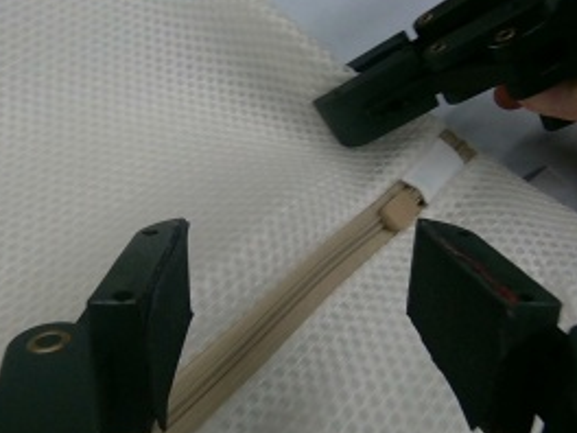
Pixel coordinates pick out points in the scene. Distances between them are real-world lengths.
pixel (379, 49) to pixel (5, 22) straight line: 14.6 cm
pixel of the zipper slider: (401, 202)
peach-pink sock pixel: not visible
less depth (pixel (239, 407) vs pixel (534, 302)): pixel (534, 302)
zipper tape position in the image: (274, 305)
